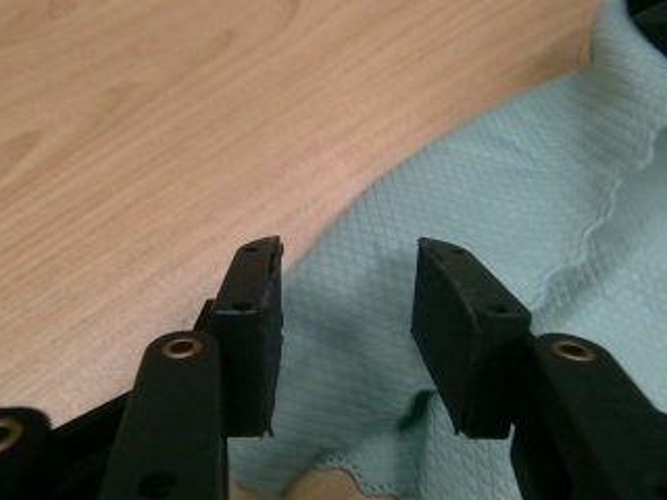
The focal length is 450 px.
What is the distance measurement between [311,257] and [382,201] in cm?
2.6

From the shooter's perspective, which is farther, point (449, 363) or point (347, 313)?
point (347, 313)

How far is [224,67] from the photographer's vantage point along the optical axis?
0.563 ft

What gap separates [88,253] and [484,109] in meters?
0.15

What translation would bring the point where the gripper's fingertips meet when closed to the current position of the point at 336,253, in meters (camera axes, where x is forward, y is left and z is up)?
(-0.004, 0.002, 0.007)

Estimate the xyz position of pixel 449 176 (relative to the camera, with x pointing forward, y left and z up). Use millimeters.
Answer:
(133, -33, 21)

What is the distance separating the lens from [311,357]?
10.1 cm

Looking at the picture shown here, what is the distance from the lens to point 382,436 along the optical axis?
0.10 metres

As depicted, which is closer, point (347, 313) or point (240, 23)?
point (347, 313)

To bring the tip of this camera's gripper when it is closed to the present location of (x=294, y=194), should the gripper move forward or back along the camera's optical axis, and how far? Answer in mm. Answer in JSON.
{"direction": "forward", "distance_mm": 34}

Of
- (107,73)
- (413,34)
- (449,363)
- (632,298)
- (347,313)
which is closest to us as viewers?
(449,363)

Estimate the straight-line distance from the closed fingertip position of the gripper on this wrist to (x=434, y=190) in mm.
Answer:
38

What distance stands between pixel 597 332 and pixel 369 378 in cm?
6.2

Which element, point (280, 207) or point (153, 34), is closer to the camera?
point (280, 207)

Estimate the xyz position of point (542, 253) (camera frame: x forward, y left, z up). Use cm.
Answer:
(12.5, -5.6, -0.1)

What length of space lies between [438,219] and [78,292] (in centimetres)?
10.4

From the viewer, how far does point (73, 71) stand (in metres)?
0.17

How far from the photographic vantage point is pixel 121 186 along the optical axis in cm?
14.4

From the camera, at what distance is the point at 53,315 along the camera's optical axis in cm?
12.3

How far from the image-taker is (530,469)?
67mm

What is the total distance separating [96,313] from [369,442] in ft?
0.27

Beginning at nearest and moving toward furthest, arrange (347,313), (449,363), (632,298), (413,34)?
(449,363) < (347,313) < (632,298) < (413,34)

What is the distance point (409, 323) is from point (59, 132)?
0.14m

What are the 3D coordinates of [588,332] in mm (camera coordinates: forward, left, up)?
(118, -64, -21)

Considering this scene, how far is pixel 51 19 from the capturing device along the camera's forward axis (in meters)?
0.18

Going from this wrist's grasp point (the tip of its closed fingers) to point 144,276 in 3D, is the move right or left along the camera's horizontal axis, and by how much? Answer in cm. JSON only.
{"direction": "left", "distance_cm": 5.8}

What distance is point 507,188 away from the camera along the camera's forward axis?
0.14 m
